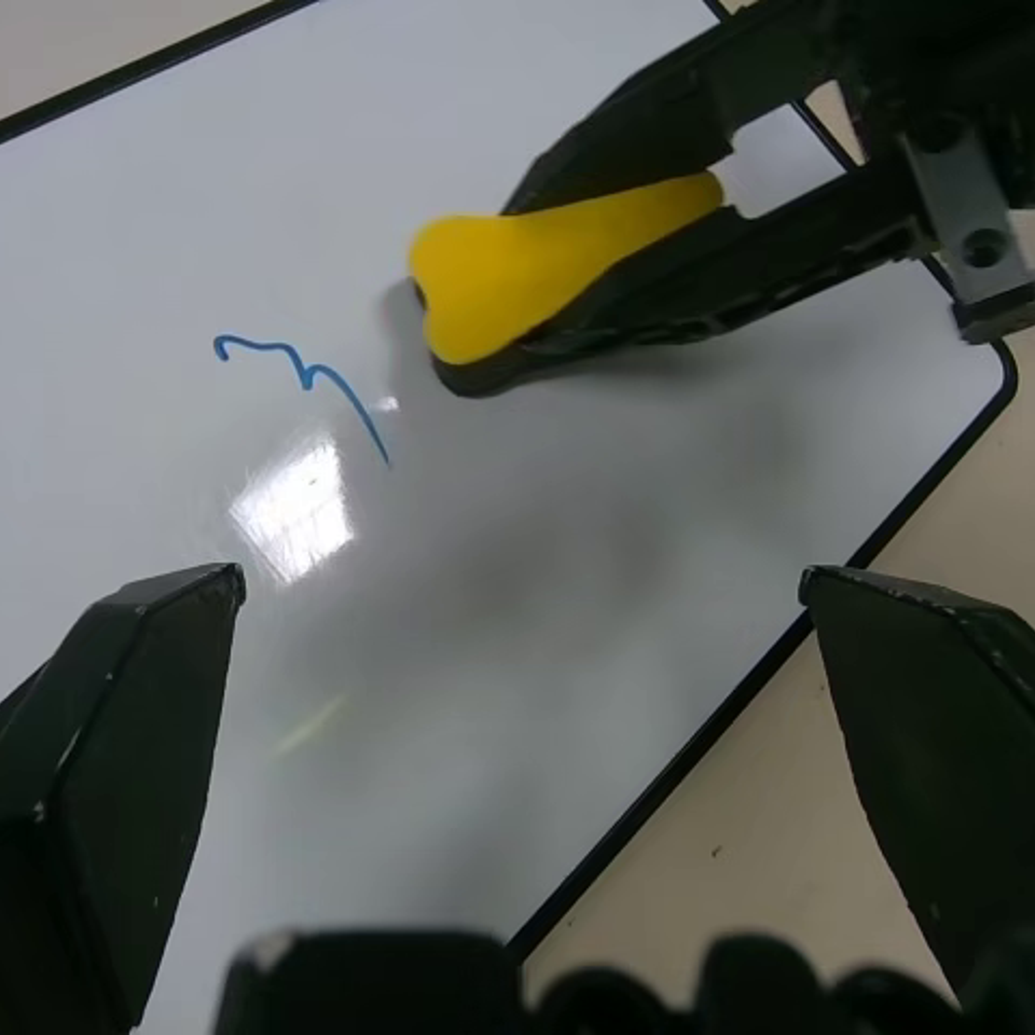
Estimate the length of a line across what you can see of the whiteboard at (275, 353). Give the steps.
Actual size: about 18.7 cm
Edges: (74, 114), (642, 788)
Size in pixels = sqrt((642 - 74)^2 + (788 - 114)^2) = 881 px
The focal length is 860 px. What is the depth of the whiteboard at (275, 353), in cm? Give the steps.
Depth = focal length * actual size / size in pixels = 860 * 18.7 / 881 = 18.3 cm
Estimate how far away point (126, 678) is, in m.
0.069
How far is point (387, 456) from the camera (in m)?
0.180
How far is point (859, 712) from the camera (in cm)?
9.3
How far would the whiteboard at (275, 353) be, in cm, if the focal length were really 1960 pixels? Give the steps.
Depth = focal length * actual size / size in pixels = 1960 * 18.7 / 881 = 41.6 cm
